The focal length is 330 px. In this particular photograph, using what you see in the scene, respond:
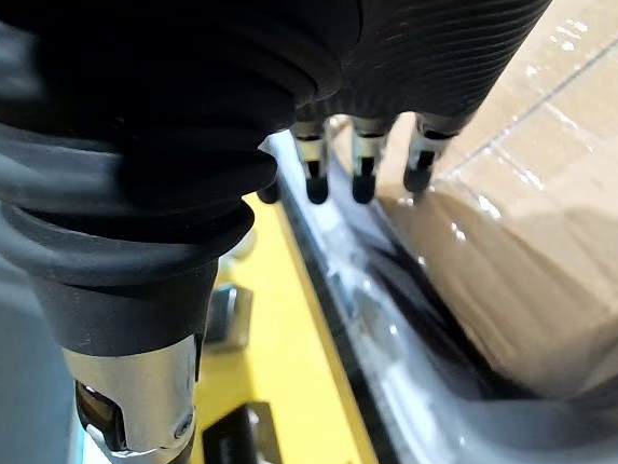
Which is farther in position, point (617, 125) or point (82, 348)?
point (617, 125)

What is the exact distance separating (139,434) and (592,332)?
0.13 m

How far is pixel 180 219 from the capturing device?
5.7 cm

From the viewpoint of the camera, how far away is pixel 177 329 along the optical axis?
2.64 inches

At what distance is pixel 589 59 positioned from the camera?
0.400ft

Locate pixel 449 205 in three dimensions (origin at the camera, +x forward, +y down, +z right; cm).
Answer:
(14.0, -1.1, 6.1)

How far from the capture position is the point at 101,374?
0.213 feet

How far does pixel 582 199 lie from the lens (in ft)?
0.35

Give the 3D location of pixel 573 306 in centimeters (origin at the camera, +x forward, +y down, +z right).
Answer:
(10.2, 2.4, 8.5)

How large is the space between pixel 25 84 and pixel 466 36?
7.3 cm

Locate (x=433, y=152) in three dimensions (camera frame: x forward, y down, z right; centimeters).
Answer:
(11.7, -2.8, 4.5)

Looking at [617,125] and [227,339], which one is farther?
[227,339]

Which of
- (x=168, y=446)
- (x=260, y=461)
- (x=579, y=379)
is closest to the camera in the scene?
(x=168, y=446)

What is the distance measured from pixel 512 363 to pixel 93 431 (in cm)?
12.7

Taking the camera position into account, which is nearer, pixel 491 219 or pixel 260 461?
pixel 491 219

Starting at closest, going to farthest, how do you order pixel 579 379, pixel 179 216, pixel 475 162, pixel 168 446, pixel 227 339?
pixel 179 216 → pixel 168 446 → pixel 579 379 → pixel 475 162 → pixel 227 339

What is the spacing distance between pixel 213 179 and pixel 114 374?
1.79 inches

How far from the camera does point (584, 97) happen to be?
0.389ft

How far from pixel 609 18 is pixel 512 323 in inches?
4.77

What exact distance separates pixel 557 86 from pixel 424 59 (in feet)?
0.30

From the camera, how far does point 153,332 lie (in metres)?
0.06

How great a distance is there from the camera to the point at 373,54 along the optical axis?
7.0 centimetres

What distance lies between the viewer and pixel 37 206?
0.05m
